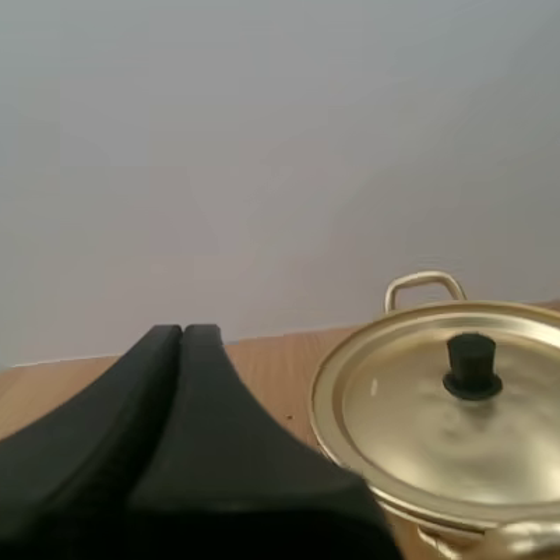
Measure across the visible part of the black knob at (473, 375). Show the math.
Actual size ≈ 3.3 cm
Opposite edges: (473, 333), (473, 400)
Apparent size = 400 - 333 = 67 px
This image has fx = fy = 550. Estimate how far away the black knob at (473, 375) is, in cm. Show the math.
Distance from the camera = focal length × actual size / apparent size = 550 × 3.3 / 67 = 27.1 cm
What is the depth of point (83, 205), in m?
0.480
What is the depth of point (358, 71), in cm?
42.2
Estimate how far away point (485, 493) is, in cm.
22.4
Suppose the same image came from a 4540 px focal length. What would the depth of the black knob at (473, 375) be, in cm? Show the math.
Distance from the camera = focal length × actual size / apparent size = 4540 × 3.3 / 67 = 223.6 cm
